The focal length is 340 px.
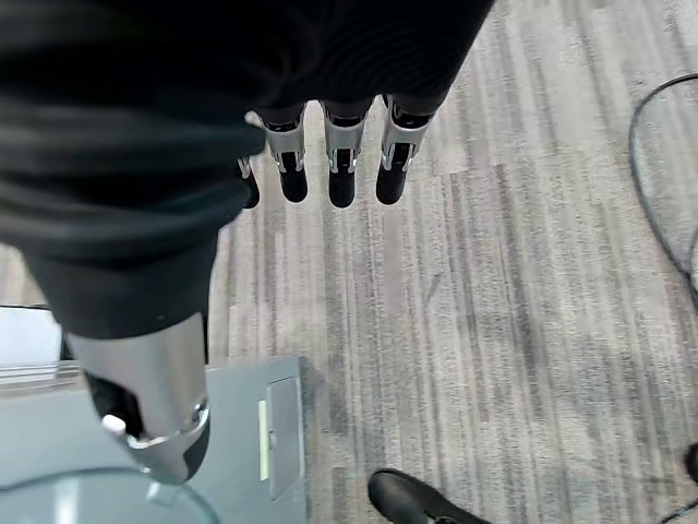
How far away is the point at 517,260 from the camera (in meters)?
0.48

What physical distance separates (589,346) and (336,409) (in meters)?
0.35

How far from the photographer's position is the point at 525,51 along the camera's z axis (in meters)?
0.53

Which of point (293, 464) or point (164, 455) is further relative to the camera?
point (293, 464)

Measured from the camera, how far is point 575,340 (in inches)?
17.61

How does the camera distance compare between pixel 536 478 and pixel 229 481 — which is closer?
pixel 229 481

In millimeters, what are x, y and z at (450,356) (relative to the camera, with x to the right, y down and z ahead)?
(168, 109, 489)

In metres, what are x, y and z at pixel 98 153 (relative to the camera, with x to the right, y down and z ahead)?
(-0.032, -0.017, 0.048)

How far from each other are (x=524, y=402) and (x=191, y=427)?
0.48 m

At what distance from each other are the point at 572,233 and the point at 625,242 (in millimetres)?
62

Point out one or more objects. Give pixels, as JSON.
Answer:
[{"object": "grey panel", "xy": [286, 437]}, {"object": "dark shoe", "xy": [420, 502]}]

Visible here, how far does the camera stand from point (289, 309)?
0.58 m

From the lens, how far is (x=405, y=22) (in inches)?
2.72

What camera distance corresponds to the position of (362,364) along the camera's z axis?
0.53 meters

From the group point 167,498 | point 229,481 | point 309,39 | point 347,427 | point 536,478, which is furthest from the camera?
point 347,427

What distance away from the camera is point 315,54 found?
0.07m

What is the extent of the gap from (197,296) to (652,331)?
0.55 m

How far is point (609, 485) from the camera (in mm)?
413
